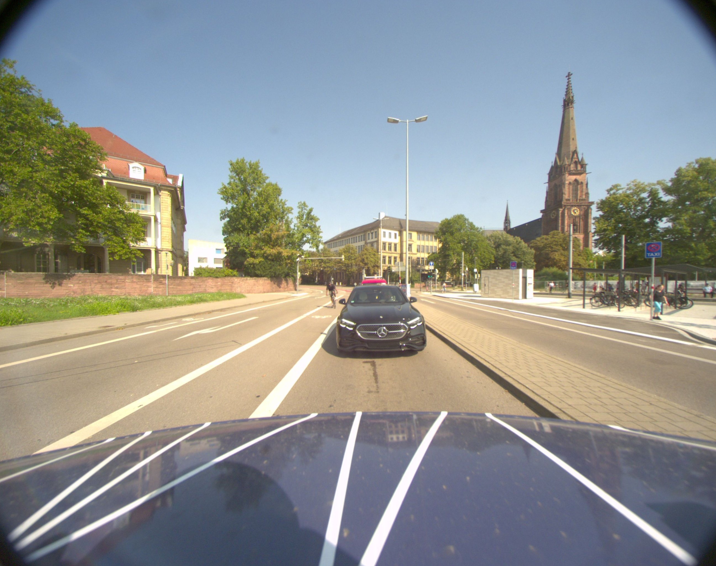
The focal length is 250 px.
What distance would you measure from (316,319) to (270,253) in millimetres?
28931

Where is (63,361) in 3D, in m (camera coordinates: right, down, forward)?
(-6.85, 1.83, 5.88)

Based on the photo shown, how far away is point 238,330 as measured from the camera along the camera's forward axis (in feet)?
31.0

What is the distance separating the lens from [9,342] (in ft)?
23.7

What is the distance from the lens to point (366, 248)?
77107 millimetres

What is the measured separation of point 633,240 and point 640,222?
10.3ft

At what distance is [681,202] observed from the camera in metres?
40.9

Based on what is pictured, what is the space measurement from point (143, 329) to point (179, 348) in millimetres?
4691

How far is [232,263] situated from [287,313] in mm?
49540

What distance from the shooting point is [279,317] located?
41.1 feet

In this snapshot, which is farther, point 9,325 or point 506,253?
point 506,253

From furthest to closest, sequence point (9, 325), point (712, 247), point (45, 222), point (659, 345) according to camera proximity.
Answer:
point (712, 247) → point (45, 222) → point (9, 325) → point (659, 345)

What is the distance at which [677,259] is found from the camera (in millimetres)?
37866

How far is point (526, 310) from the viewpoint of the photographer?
14.6m

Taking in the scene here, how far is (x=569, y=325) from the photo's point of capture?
10013mm

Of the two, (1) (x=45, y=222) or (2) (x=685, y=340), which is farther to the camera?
(1) (x=45, y=222)

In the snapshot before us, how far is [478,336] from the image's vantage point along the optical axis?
22.7 ft

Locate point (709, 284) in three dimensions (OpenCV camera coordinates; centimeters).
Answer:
(4164, 20, 2953)

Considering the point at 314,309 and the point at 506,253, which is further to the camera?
the point at 506,253

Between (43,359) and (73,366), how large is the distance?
143 centimetres

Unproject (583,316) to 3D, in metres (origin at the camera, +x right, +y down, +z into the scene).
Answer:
(11.13, 1.65, 12.34)

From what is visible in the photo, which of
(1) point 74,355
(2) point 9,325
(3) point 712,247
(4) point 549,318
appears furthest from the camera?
(3) point 712,247

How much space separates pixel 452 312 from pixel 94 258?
166 ft
